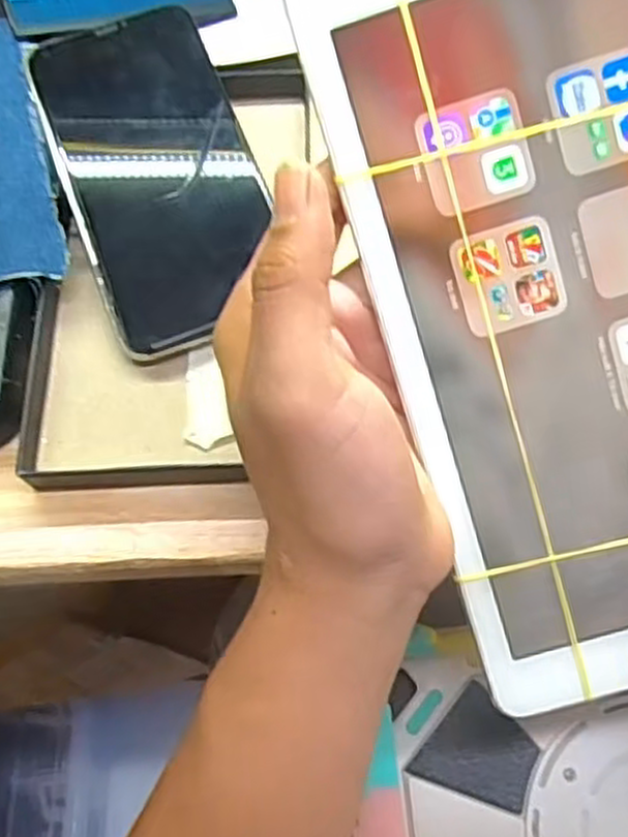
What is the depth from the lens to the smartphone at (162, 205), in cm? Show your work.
Edges: (89, 29), (204, 343)
Physical span parallel to the image plane ≈ 12.6 cm
Span in pixels = sqrt((204 - 89)^2 + (343 - 29)^2) = 334 px
Focal length ≈ 800 px
Depth = focal length * physical span / span in pixels = 800 * 12.6 / 334 = 30.2 cm
